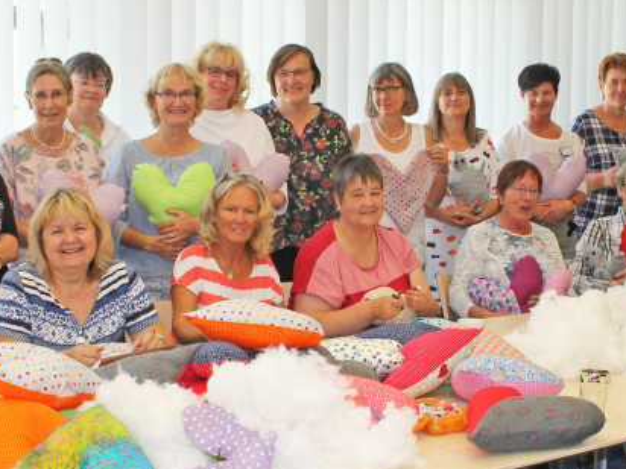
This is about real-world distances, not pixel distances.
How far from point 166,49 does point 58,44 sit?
1.58 ft

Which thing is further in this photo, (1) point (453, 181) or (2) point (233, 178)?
(1) point (453, 181)

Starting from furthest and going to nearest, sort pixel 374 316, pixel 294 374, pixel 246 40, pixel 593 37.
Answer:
pixel 593 37 → pixel 246 40 → pixel 374 316 → pixel 294 374

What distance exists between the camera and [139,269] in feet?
11.7

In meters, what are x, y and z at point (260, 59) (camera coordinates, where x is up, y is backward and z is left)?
(0.84, -5.26, 0.25)

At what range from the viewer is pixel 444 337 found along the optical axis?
253 cm

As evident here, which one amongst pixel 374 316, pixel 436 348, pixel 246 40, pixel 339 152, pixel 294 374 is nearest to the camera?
pixel 294 374

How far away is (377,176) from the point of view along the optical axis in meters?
3.34

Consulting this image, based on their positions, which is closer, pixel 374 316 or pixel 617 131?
pixel 374 316

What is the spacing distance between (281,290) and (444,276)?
0.79m

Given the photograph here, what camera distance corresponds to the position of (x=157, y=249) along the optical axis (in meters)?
3.48

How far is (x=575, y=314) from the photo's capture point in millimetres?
2889

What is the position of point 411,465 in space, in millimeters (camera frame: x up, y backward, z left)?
(-431, -2052, -183)

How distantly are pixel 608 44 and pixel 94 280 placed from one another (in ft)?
15.4

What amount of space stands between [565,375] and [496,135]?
3725 millimetres

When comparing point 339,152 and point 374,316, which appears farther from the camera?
point 339,152

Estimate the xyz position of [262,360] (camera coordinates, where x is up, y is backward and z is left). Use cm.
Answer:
(-24, -208, 10)

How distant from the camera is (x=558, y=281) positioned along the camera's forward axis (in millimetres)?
3536

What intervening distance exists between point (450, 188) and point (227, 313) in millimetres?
1950

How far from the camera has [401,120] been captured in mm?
4343

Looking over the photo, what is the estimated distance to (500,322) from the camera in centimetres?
338

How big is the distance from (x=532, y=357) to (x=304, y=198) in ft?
4.88

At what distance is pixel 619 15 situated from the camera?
6.79 meters
